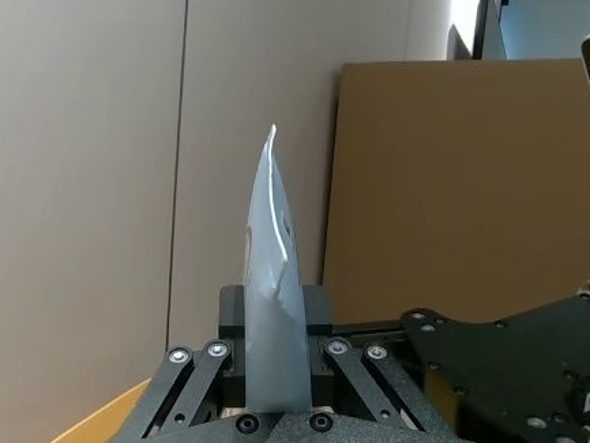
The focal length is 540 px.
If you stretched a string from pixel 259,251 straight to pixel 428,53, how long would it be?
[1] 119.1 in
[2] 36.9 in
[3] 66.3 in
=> 3
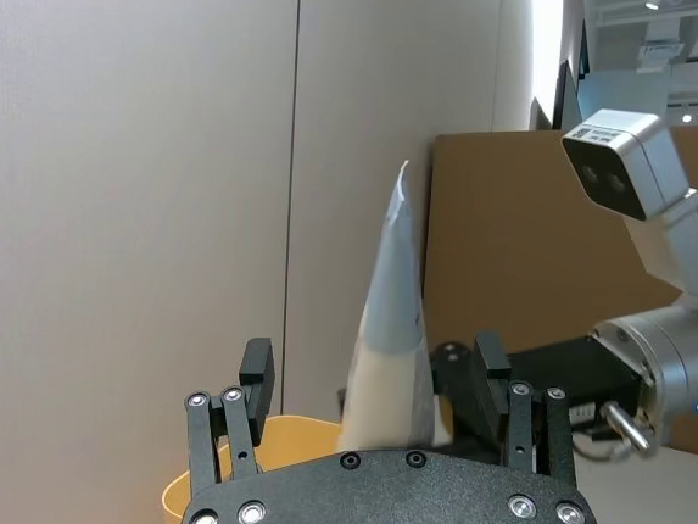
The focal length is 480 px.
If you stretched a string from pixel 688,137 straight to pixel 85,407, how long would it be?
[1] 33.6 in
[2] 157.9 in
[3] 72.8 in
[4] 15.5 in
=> 1
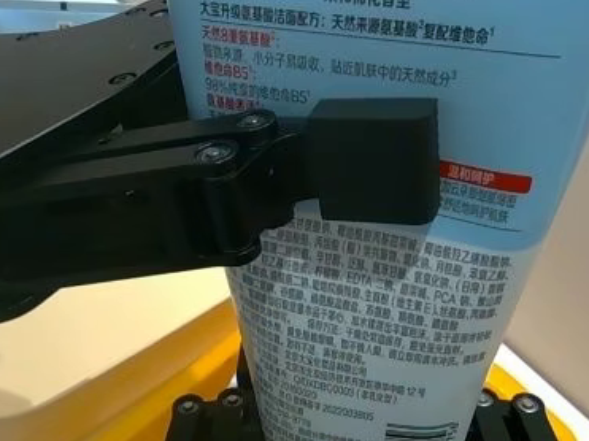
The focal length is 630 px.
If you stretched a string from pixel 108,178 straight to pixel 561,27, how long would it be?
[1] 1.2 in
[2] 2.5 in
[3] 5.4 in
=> 2
